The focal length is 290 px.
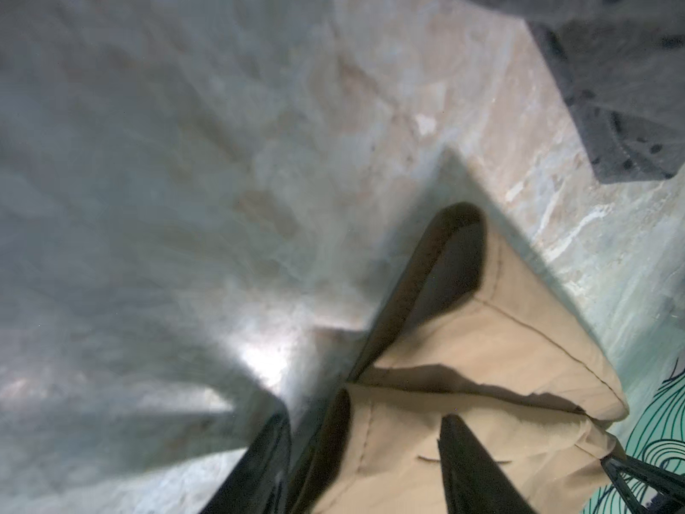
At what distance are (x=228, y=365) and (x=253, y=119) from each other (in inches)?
2.34

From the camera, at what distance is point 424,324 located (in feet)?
0.282

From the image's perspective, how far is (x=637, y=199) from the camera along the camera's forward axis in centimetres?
16.0

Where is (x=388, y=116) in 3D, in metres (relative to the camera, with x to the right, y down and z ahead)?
(0.012, -0.035, 0.075)

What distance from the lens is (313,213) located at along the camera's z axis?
0.250ft

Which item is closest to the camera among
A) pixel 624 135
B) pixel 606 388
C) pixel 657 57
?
pixel 657 57

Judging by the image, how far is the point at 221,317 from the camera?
0.248 feet

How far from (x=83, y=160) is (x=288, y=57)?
4.2 cm

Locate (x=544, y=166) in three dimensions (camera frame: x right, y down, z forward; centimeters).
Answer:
(8.2, -3.5, 11.1)

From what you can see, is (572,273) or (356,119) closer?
(356,119)

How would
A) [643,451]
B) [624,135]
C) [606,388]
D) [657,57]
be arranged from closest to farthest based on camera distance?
[657,57], [624,135], [606,388], [643,451]

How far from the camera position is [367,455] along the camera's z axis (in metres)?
0.088

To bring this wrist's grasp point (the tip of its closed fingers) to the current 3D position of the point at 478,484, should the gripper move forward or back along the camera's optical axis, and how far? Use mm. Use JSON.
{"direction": "back", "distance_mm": 31}

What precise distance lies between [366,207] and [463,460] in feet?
0.223

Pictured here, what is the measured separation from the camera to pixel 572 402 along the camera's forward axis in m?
0.211

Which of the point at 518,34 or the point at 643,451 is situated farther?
the point at 643,451

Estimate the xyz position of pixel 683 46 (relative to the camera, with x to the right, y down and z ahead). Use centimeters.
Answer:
(7.9, -4.6, 6.0)

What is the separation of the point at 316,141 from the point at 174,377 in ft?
0.215

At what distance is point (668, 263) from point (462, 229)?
288 millimetres

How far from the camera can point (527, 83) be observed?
91 millimetres

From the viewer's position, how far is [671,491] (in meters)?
0.245

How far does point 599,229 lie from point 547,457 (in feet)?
0.601

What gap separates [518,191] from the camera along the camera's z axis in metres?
0.109

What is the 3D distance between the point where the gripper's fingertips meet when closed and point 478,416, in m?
0.065

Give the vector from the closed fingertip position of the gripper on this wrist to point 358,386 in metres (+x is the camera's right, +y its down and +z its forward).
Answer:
(-0.002, -0.012, -0.001)

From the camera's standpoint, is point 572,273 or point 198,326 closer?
point 198,326

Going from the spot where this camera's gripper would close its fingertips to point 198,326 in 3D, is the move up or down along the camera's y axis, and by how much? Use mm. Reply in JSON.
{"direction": "up", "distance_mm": 35}
